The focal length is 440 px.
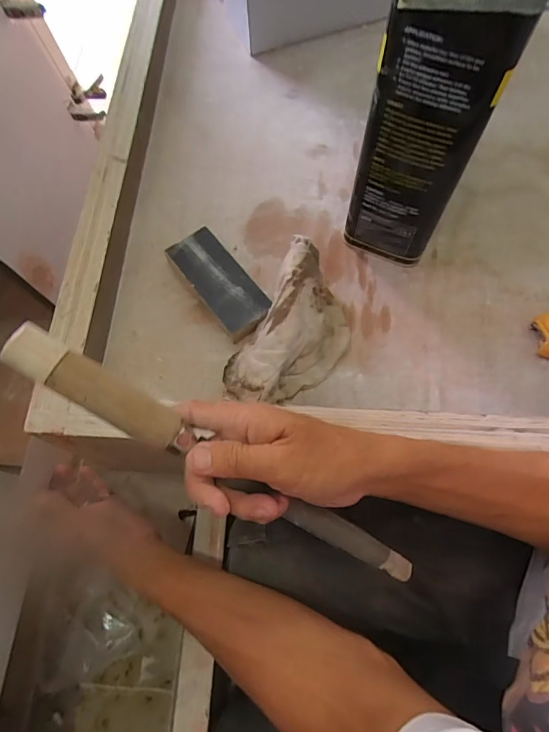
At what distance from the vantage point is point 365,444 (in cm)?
27.8

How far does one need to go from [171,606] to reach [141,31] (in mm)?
663

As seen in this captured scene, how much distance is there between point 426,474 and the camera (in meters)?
0.285

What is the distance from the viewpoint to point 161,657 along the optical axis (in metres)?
0.645

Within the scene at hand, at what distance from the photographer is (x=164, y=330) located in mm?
450

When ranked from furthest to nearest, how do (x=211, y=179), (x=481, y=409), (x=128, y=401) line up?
(x=211, y=179) → (x=481, y=409) → (x=128, y=401)

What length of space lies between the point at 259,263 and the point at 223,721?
481 millimetres

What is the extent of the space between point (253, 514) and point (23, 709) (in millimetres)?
643

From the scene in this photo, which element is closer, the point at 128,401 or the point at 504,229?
the point at 128,401

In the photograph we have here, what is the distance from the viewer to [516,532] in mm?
317

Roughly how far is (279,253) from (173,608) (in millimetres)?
365

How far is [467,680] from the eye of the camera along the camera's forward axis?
0.407 m

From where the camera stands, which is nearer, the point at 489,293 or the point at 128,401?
the point at 128,401

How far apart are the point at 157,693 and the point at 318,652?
455mm

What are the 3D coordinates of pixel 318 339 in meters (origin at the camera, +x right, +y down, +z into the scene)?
(0.042, -0.025, 0.416)

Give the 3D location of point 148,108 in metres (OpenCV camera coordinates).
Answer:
(-0.157, -0.321, 0.552)

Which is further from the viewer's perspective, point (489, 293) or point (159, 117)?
point (159, 117)

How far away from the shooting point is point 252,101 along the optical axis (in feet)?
1.850

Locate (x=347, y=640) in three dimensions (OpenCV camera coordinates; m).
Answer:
(0.054, 0.202, 0.326)

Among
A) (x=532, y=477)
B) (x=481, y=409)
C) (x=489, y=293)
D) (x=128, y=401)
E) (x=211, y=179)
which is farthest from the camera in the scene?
(x=211, y=179)

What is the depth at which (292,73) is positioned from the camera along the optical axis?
0.584 metres

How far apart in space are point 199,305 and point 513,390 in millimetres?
316

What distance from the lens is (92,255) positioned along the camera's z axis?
0.432 metres
